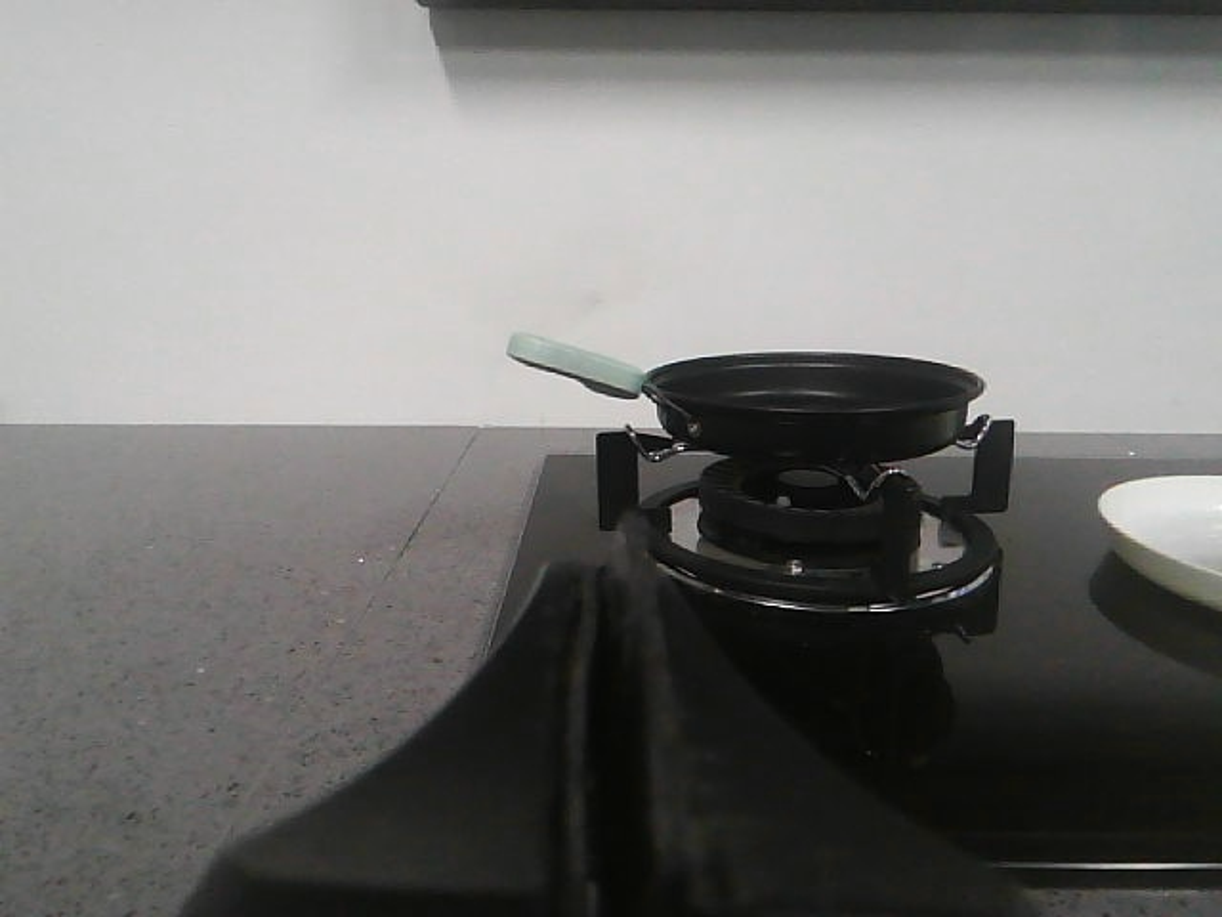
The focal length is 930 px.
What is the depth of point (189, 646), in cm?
38.7
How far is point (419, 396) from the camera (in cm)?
75.7
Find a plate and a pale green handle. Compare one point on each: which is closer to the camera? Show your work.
Plate: at (1165, 520), depth ≈ 49.5 cm
Pale green handle: at (617, 381), depth ≈ 40.7 cm
Comparison: 40.7 < 49.5
Closer to the camera: pale green handle
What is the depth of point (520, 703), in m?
0.081
